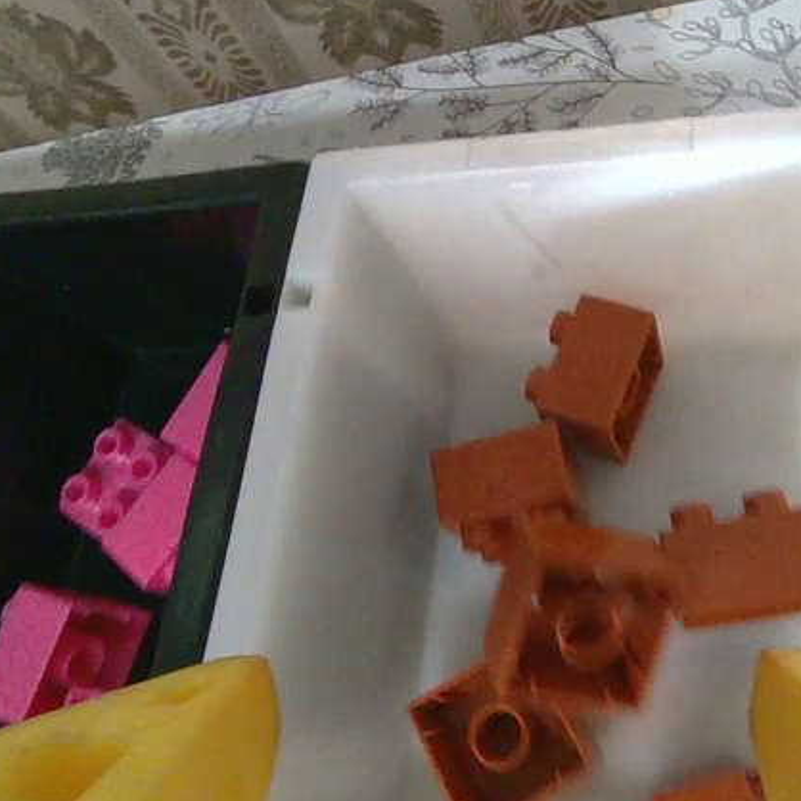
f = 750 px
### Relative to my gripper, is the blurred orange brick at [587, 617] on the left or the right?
I'd say right.

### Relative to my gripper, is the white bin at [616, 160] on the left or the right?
I'd say right.

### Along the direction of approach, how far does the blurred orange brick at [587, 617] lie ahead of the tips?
5.0 centimeters ahead.

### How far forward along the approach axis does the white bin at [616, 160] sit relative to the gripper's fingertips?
7.9 centimeters from the fingertips.

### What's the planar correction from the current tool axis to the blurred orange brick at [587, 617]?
Move 1.6 centimeters right and 3.2 centimeters down.

